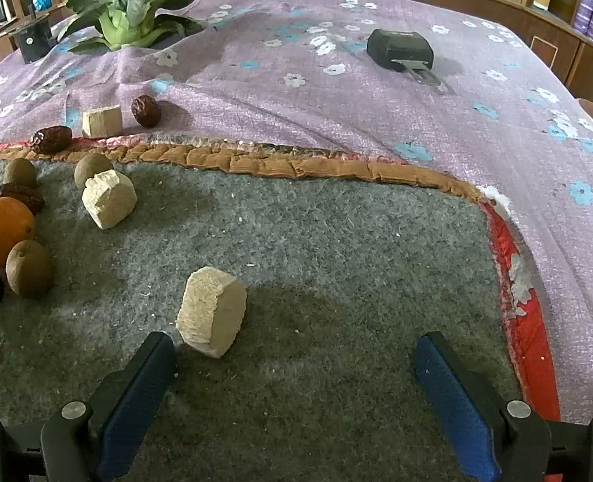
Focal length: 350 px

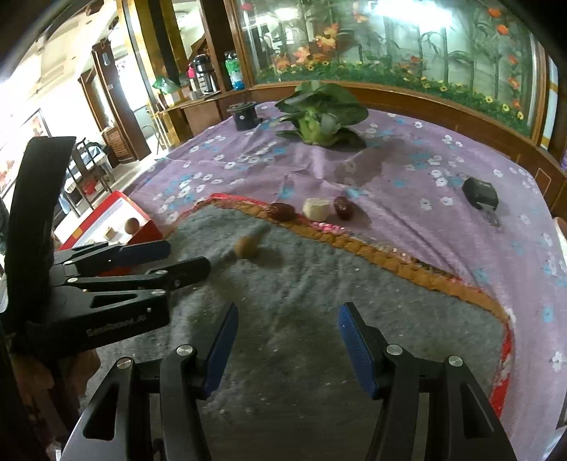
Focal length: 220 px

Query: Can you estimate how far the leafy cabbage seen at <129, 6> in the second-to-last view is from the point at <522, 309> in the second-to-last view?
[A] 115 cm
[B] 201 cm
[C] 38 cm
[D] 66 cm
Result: C
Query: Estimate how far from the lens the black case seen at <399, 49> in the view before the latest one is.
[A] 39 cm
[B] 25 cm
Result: B
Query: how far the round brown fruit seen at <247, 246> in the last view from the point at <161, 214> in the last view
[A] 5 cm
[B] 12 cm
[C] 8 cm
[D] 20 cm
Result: D
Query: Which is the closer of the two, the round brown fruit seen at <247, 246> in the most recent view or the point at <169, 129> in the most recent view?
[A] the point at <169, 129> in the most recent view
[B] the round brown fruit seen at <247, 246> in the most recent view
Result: B
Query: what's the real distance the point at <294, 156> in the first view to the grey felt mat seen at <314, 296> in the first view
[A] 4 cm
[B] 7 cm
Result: B
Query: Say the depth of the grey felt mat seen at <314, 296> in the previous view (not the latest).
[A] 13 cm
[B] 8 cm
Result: A
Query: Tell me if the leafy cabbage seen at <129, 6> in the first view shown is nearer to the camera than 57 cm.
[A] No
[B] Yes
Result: B
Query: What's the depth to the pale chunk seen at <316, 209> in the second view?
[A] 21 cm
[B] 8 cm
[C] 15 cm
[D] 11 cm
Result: A
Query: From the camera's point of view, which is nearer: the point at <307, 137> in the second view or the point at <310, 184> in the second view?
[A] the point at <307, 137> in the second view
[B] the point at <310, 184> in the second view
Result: B
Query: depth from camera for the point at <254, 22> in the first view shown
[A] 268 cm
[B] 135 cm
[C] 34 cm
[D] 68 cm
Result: C
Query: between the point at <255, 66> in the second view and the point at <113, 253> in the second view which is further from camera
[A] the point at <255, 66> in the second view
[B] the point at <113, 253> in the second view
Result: A
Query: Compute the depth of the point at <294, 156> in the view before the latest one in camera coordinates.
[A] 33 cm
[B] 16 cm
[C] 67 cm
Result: B
